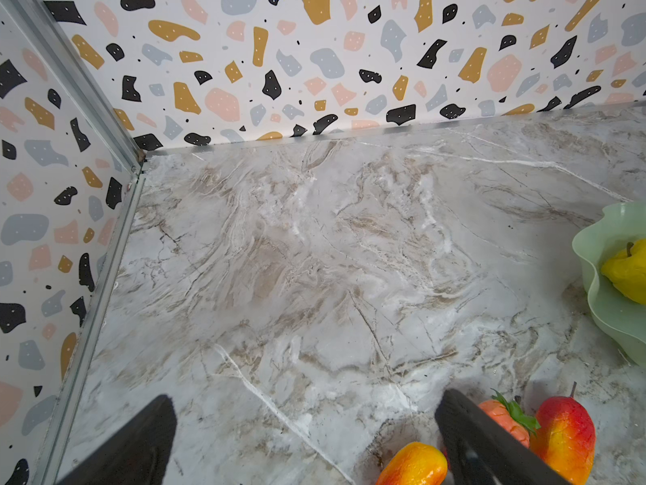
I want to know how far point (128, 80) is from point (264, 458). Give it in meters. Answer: 0.538
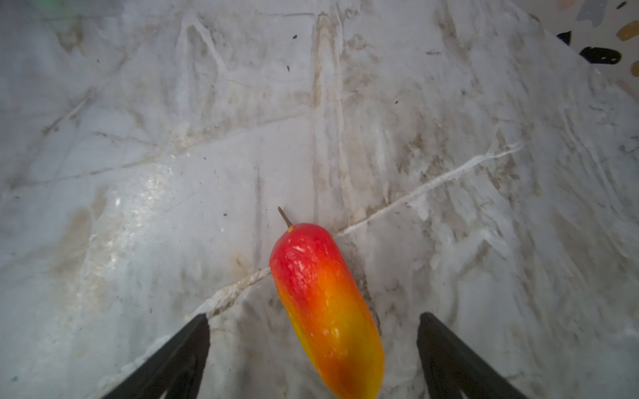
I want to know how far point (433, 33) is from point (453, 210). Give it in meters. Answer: 0.152
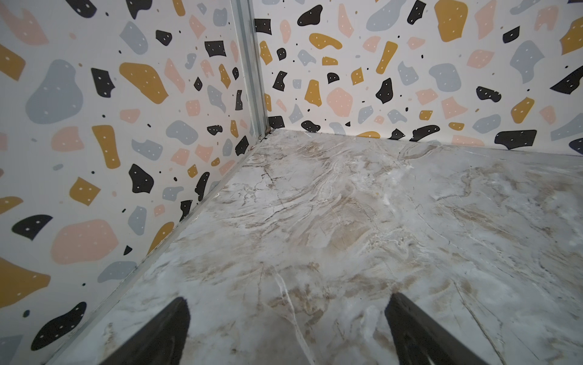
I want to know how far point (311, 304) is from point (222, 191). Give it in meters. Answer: 0.222
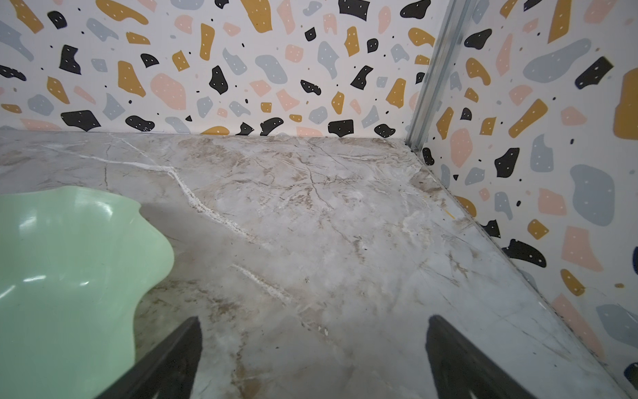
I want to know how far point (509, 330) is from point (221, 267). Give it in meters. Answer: 0.263
